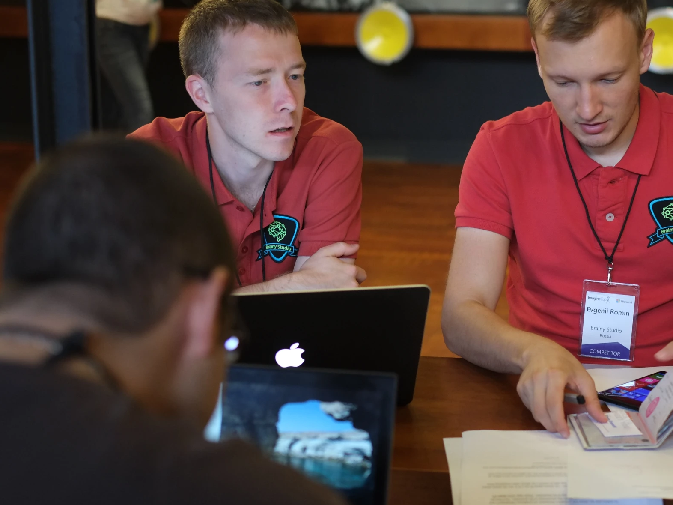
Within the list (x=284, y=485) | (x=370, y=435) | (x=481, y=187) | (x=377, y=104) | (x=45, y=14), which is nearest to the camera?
(x=284, y=485)

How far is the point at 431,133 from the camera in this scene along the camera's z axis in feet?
22.0

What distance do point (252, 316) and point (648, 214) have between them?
0.90 m

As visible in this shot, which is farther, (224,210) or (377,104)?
(377,104)

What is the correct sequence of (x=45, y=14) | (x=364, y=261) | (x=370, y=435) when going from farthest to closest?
(x=364, y=261) → (x=45, y=14) → (x=370, y=435)

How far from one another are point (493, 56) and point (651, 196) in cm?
480

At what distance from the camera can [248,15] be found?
195cm

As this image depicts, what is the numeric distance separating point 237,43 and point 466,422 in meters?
0.92

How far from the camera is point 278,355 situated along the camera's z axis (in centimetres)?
139

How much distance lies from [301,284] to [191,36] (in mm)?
592

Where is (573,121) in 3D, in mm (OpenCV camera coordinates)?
(453, -250, 1840)

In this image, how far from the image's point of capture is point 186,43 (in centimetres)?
205

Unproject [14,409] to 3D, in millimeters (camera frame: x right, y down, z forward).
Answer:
(-201, 98, 625)

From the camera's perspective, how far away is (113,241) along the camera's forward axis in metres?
0.67

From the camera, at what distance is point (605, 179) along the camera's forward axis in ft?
6.20

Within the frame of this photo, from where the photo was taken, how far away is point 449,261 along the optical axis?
471 centimetres

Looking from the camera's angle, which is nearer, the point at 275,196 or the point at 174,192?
the point at 174,192

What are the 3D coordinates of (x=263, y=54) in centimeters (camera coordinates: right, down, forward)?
(-14, -39, 194)

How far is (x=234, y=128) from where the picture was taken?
1.97 m

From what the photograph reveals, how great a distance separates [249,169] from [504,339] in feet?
2.33

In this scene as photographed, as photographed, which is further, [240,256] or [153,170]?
[240,256]

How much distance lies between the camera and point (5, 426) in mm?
623

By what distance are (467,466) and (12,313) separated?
75 cm
